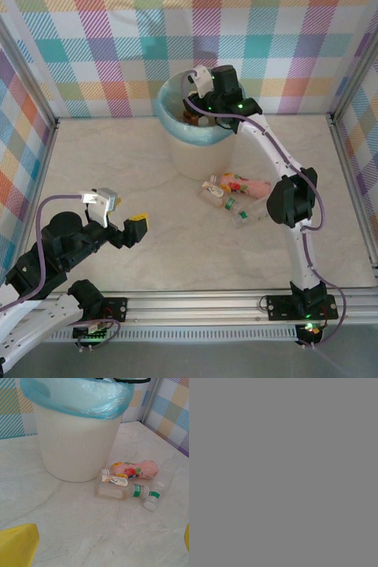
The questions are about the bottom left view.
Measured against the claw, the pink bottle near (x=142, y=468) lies right.
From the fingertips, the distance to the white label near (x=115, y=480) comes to 0.356 meters.
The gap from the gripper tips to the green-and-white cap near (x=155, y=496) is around 0.393 meters.
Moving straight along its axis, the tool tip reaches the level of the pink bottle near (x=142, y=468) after 0.406 meters.
